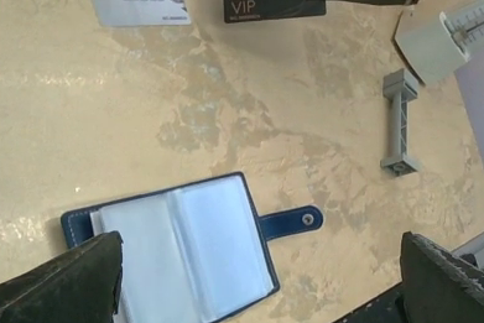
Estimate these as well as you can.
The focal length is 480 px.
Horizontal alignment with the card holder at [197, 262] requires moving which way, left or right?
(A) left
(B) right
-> A
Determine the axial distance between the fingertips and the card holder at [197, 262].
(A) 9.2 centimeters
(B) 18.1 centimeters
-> A
